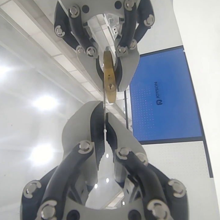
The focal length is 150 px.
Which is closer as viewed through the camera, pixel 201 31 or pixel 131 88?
pixel 201 31

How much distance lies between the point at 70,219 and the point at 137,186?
0.118ft

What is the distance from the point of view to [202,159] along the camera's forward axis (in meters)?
1.85

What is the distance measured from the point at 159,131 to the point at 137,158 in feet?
7.01

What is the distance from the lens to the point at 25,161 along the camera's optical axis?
4.28m

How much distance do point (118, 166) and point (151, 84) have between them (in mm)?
2364

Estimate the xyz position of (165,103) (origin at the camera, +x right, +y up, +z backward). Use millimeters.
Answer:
(820, 102, -2174)

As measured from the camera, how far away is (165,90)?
2.23 m

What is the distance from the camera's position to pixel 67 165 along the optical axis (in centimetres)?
7.9

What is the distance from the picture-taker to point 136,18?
0.384 feet

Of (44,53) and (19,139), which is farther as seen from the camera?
(44,53)

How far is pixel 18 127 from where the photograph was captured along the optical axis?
13.738 ft

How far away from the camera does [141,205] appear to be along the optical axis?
0.208 ft

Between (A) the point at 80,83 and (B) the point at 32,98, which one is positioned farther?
(A) the point at 80,83

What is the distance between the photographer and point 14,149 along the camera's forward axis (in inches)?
159.96

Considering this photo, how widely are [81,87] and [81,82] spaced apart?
0.25m

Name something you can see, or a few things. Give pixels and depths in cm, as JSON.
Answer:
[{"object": "padlock", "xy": [109, 80], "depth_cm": 14.0}]

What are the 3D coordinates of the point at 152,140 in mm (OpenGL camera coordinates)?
(616, -432, -2083)
